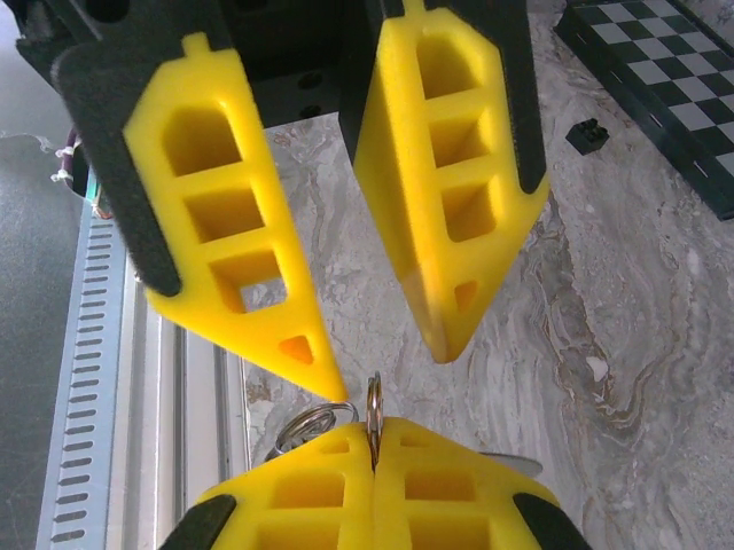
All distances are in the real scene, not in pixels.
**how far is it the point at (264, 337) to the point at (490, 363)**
Measured in 3D, the distance from the point at (264, 337) to the point at (490, 363) is 12.7 inches.

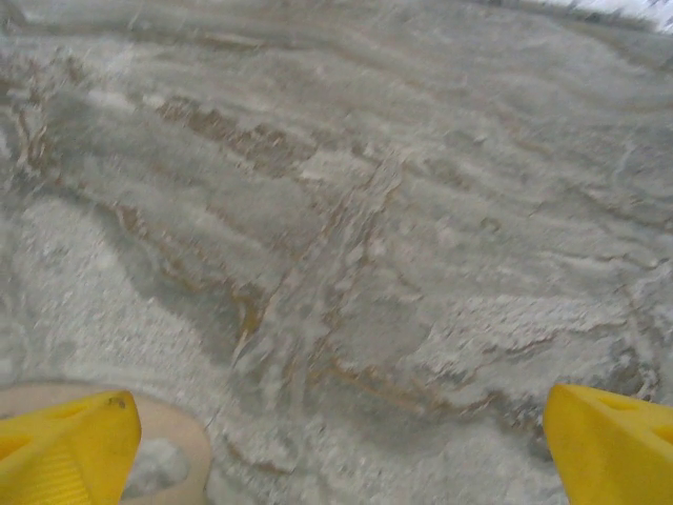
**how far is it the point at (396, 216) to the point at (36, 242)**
Measured in 3D, the distance from the point at (396, 216) to the point at (36, 242) is 9.0 inches.

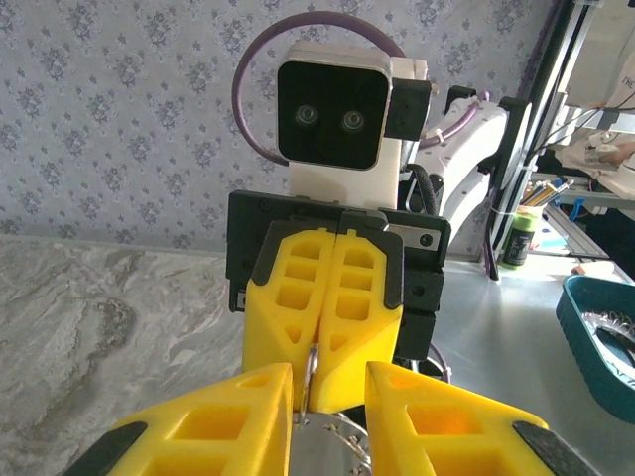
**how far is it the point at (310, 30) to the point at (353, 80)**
Measured in 3D, the distance from the point at (310, 30) to the point at (353, 80) is 20.3 inches.

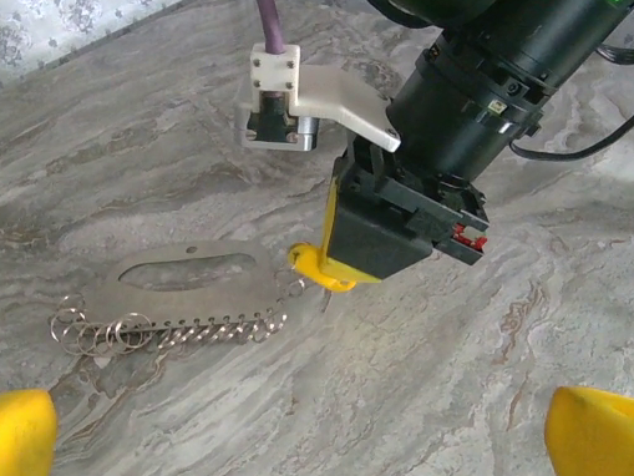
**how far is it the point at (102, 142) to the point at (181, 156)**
Measured in 3D, the distance from the point at (102, 142) to the point at (181, 156) is 3.6 inches.

